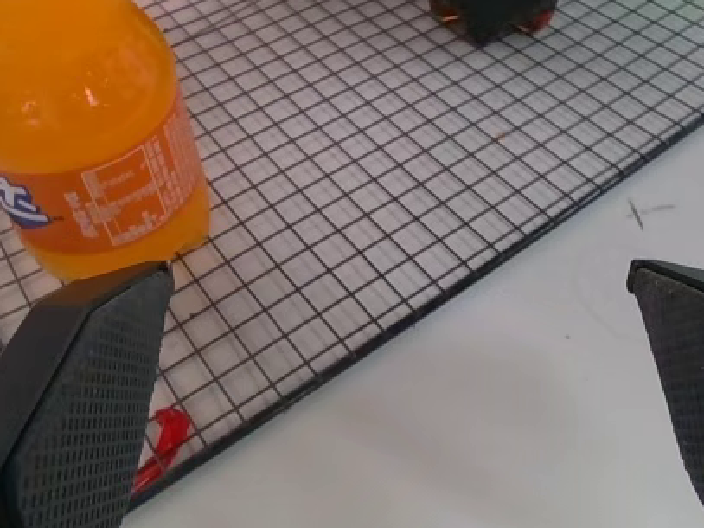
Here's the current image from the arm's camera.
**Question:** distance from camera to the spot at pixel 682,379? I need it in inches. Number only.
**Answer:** 3.7

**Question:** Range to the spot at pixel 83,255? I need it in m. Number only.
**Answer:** 0.211

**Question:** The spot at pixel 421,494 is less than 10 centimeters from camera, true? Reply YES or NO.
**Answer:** NO

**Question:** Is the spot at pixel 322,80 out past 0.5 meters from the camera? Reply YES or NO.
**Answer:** NO

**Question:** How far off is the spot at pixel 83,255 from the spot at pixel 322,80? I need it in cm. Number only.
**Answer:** 13.4

